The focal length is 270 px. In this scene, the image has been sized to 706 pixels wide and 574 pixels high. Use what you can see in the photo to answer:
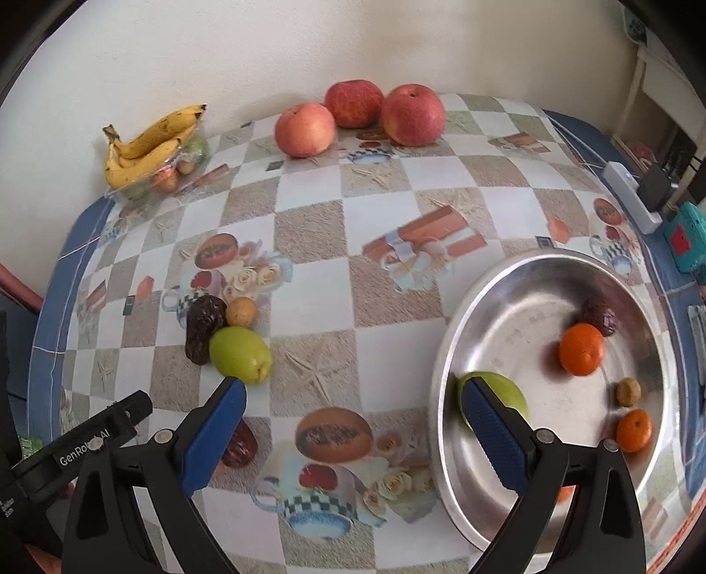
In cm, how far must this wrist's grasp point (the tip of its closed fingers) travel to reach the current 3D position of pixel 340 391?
5.8

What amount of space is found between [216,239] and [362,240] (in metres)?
0.151

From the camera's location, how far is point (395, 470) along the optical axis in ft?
0.503

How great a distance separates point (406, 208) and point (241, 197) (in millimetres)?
181

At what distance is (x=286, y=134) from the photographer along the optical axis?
253mm

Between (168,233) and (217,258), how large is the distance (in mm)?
107

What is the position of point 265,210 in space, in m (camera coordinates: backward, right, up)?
(-0.253, -0.087, 0.094)

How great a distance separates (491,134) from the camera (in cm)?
28.2

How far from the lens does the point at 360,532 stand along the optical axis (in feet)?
0.445

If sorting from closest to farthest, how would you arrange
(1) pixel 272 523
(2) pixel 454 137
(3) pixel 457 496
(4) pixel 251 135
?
1. (3) pixel 457 496
2. (1) pixel 272 523
3. (2) pixel 454 137
4. (4) pixel 251 135

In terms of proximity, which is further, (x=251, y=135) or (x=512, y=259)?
(x=251, y=135)

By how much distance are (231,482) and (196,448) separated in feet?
0.456

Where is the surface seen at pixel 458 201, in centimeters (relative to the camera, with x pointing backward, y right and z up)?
(-22.5, 9.9, 9.5)

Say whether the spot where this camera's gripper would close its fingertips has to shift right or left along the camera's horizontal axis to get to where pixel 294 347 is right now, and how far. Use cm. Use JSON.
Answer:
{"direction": "left", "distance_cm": 4.4}

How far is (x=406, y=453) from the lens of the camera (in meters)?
0.157

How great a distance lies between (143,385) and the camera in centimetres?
19.9

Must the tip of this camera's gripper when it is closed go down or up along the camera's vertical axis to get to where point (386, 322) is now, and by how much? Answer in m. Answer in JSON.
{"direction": "up", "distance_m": 0.023}

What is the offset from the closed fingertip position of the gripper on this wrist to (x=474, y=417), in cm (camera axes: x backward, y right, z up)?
(3.3, 4.9, -1.0)

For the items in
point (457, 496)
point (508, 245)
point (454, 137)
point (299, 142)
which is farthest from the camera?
point (454, 137)

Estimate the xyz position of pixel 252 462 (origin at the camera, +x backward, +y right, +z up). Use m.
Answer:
(-0.164, -0.073, -0.117)

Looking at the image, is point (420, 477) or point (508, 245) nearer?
point (420, 477)

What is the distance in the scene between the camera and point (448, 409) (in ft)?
0.476

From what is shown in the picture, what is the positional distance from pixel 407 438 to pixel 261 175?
307mm

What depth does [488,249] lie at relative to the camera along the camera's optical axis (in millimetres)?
205

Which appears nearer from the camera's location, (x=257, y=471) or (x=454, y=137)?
(x=257, y=471)

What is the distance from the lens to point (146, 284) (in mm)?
246

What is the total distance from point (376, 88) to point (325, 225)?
0.714ft
